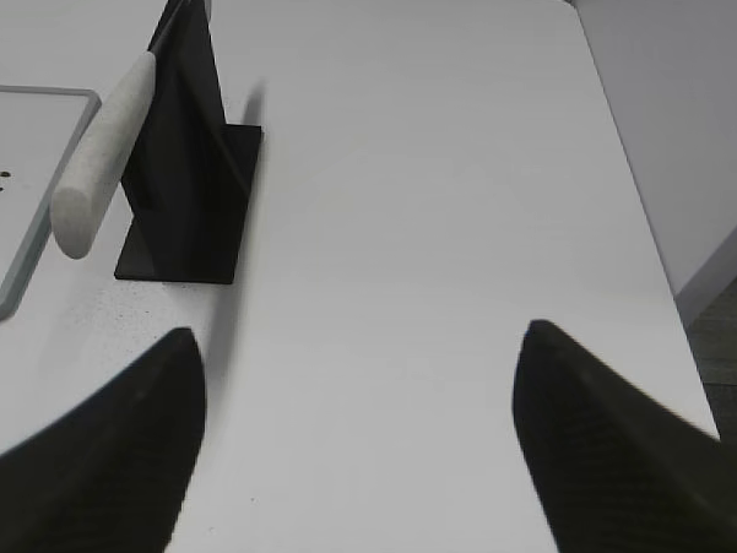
Q: Between point (428, 315) and point (101, 6), how much farther out is the latter, in mm?
A: 176 millimeters
Q: Quick one: point (223, 92) nearer the lens than point (175, 124)?
A: Nope
Q: Depth of point (17, 301) from the viewer, in mm?
A: 390 millimeters
Q: Can you tell how far point (450, 128) is from the camera, in mm?
A: 502 millimeters
Q: Would you say point (651, 274) sits under 760 millimeters away from the camera?
A: Yep
